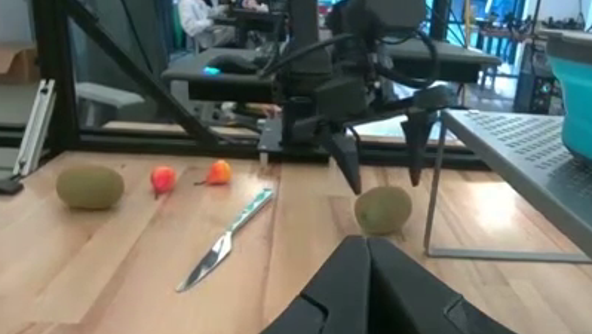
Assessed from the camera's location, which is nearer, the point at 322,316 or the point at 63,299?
the point at 322,316

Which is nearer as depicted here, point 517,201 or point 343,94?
point 343,94

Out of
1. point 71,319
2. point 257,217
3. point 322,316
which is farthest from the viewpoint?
point 257,217

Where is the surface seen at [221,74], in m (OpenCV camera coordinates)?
(-0.168, -0.210, 1.121)

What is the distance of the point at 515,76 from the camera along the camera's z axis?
5.014 m

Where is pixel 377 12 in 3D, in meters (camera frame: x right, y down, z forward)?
(0.076, -0.142, 0.441)

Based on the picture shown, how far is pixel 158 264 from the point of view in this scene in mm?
461

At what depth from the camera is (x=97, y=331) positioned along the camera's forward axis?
0.370 m

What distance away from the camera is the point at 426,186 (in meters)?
0.689

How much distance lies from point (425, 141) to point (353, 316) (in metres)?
0.470

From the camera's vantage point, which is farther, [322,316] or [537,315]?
[537,315]

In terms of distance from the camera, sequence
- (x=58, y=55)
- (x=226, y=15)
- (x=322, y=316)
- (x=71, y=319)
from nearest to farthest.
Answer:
(x=322, y=316), (x=71, y=319), (x=58, y=55), (x=226, y=15)

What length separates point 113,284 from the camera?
0.430 m

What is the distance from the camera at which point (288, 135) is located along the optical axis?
75.9 centimetres

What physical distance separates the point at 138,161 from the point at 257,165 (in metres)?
0.176

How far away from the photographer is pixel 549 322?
39.6 cm

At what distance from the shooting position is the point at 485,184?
70.6 centimetres

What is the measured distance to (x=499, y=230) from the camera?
56.0 centimetres

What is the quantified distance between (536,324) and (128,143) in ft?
2.020

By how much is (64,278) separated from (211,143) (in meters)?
0.363

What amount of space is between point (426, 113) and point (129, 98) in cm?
122.1

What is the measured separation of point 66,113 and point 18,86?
12.940 ft

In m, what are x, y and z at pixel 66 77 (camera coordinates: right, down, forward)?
(-0.334, -0.130, 0.725)
